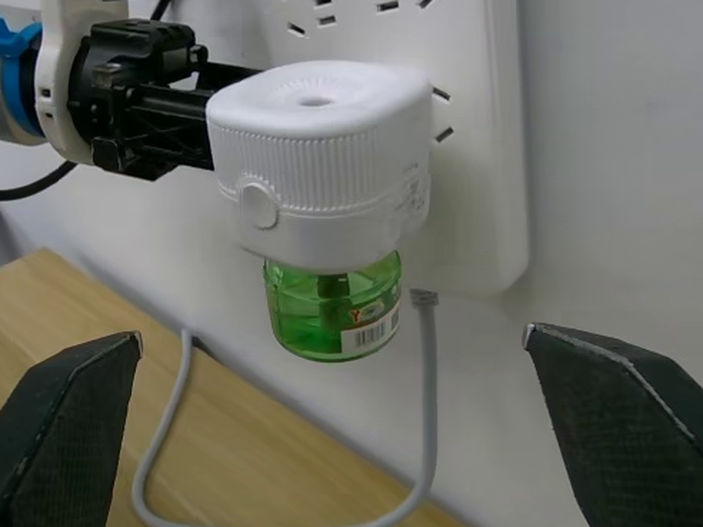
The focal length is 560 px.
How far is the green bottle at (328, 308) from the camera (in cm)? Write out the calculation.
True size ≈ 4.3 cm
Edge pixels: (268, 313), (400, 304)
Size in pixels = √((400 − 268)² + (313 − 304)²) = 132 px
Distance = focal length × true size / size in pixels = 560 × 4.3 / 132 = 18.2 cm
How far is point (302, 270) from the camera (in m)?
0.16
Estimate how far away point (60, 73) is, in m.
0.22
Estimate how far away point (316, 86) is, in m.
0.16
